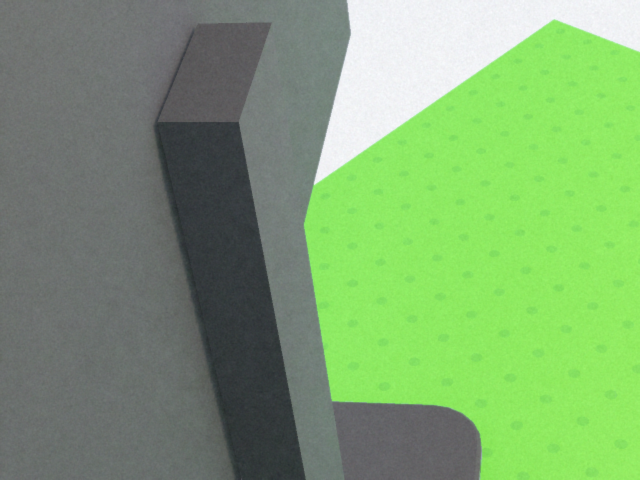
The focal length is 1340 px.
estimated depth of point (304, 122) - 0.622 metres
closer to viewer point (243, 204) vs point (264, 455) - point (243, 204)
estimated 3D distance, point (304, 122) to point (415, 198) - 0.196 metres
point (533, 27) depth (from camera) - 2.577 metres
depth to point (509, 257) - 0.755 metres
Distance (point (264, 455), point (411, 248)) - 0.294 metres
